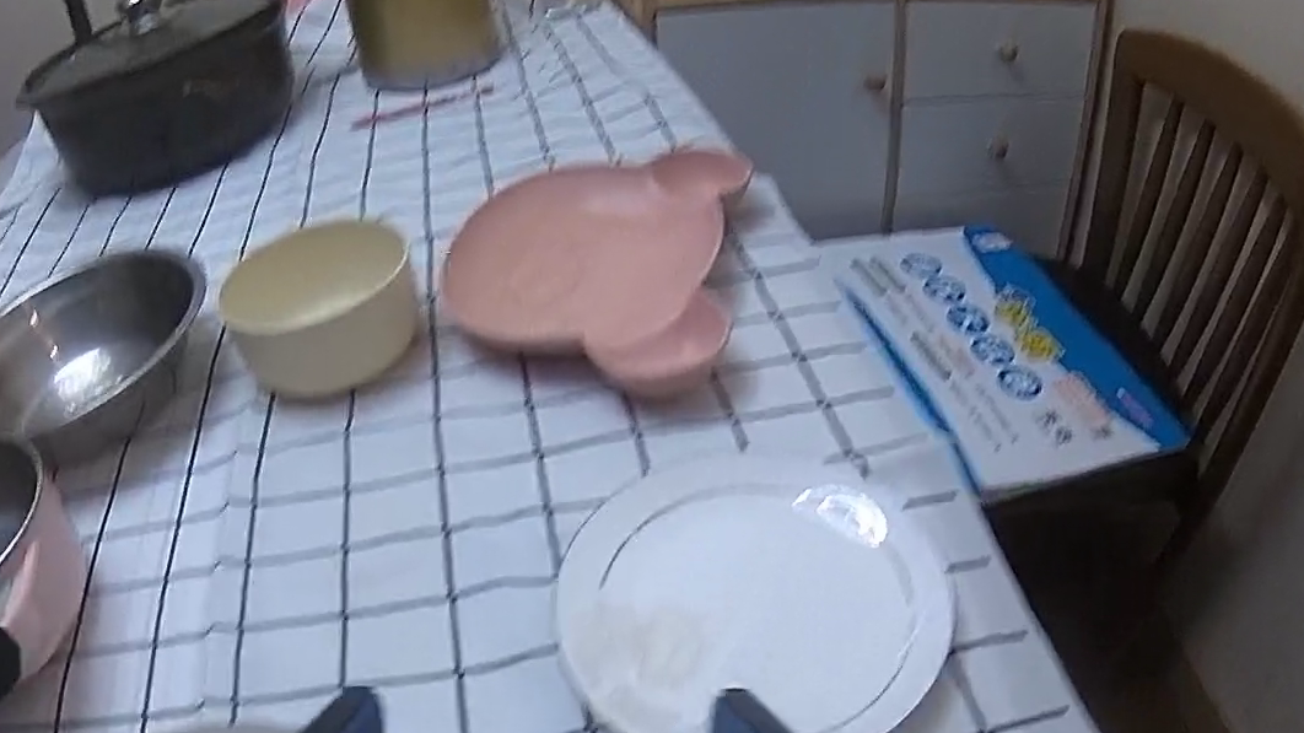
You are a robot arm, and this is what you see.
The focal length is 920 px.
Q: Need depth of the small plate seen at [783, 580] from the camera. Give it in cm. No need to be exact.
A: approximately 36 cm
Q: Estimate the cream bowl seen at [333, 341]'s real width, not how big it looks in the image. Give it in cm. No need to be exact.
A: approximately 10 cm
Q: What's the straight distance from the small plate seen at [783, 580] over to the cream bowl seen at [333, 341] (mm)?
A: approximately 252 mm
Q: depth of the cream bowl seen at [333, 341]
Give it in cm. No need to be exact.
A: approximately 46 cm
